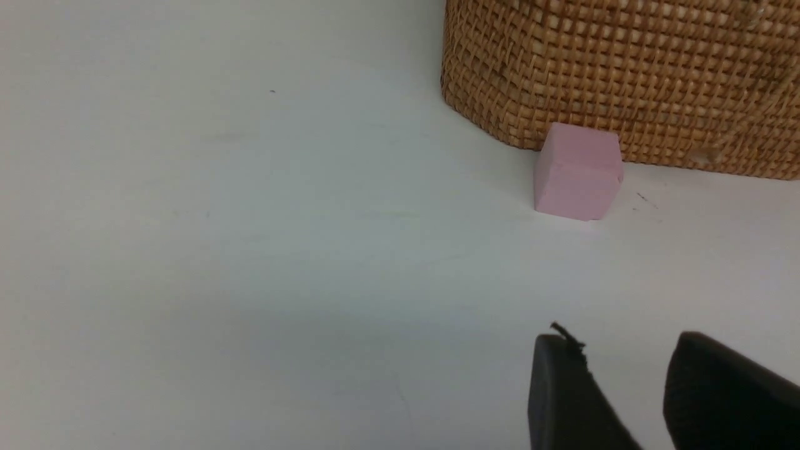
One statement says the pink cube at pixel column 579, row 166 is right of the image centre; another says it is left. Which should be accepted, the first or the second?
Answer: the first
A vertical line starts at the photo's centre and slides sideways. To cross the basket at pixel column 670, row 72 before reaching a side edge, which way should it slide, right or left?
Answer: right
